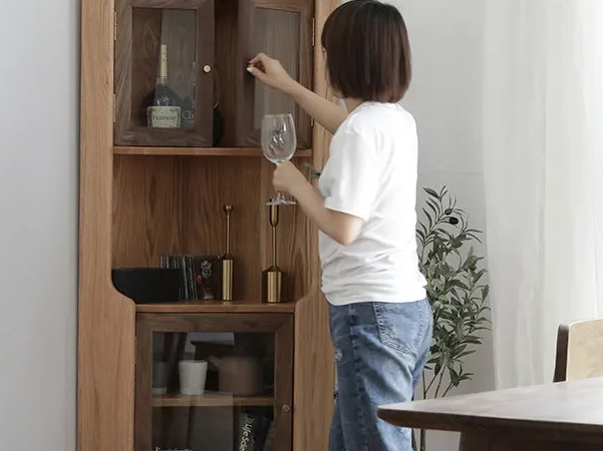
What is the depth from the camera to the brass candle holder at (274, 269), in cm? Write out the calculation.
Edge pixels: (272, 200), (272, 304)
True size across the view ~ 30.0 cm
Apparent size = 304 - 200 = 104 px
Focal length ~ 2230 px
Distance = focal length * true size / apparent size = 2230 * 30.0 / 104 = 643.3 cm
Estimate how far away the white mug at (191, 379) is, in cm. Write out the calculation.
Edge pixels: (193, 359), (193, 396)
True size across the view ~ 10.2 cm
Apparent size = 396 - 359 = 37 px
Distance = focal length * true size / apparent size = 2230 * 10.2 / 37 = 614.8 cm
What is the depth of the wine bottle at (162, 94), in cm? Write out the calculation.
Edge pixels: (164, 43), (164, 129)
True size across the view ~ 24.3 cm
Apparent size = 129 - 43 = 86 px
Distance = focal length * true size / apparent size = 2230 * 24.3 / 86 = 630.1 cm
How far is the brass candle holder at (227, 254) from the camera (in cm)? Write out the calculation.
Edge pixels: (227, 204), (226, 302)
True size across the view ~ 29.2 cm
Apparent size = sqrt((227 - 226)**2 + (302 - 204)**2) = 98 px
Distance = focal length * true size / apparent size = 2230 * 29.2 / 98 = 664.4 cm
